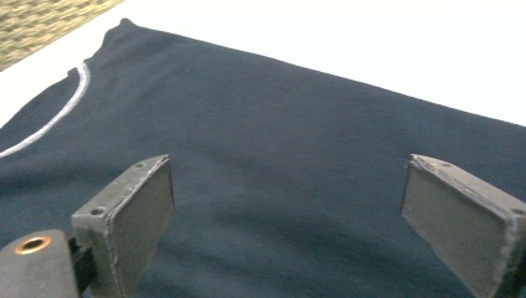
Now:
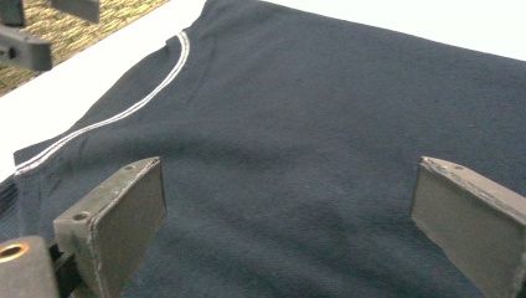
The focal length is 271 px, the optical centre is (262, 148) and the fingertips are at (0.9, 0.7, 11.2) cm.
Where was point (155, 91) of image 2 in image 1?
[53, 122]
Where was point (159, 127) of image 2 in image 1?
[51, 157]
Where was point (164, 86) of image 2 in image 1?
[62, 116]
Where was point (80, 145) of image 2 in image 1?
out of view
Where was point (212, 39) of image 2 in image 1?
[111, 68]
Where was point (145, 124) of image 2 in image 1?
[38, 155]
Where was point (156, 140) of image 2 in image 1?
[47, 169]
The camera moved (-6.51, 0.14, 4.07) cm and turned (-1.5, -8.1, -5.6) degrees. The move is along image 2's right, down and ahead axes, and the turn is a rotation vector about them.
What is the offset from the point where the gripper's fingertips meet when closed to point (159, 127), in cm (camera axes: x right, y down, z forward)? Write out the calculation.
In image 1: (51, 157)
Lens distortion: small
Without the rotation = (51, 157) rotated by (1.5, 8.1, 5.6) degrees = (107, 132)
Parallax in x = 107 − 159 = -52 px
Pixels from centre = 107 − 262 = -155 px
Depth = (focal length × move right − pixels from centre × move ahead) / parallax = (271 × (-6.51) − (-155) × 4.07) / (-52) = (-1764.21 − (-630.85)) / (-52) = -1133.36 / (-52) = 21.8 cm
Right of the camera = (x − centre x) × depth / focal length = (159 − 262) × 21.8 / 271 = -8.3 cm
Down from the camera = (y − centre y) × depth / focal length = (127 − 148) × 21.8 / 271 = -1.7 cm
From the fingertips = (right, down, depth) − fingertips = (-8.3, -1.7, 21.8) − (0.9, 0.7, 11.2) = (-9.2, -2.4, 10.6) cm
Would the fingertips close on that exact spot? no
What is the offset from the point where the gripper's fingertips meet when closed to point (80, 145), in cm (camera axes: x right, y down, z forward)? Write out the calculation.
In image 1: out of view, so can't triangulate
Depth by eye ≈ 19.8 cm
Right of the camera ≈ -13.5 cm
Down from the camera ≈ -0.2 cm
From the fingertips = (right, down, depth) − fingertips = (-13.5, -0.2, 19.8) − (0.9, 0.7, 11.2) = (-14.4, -0.9, 8.6) cm
Would the fingertips close on that exact spot? no
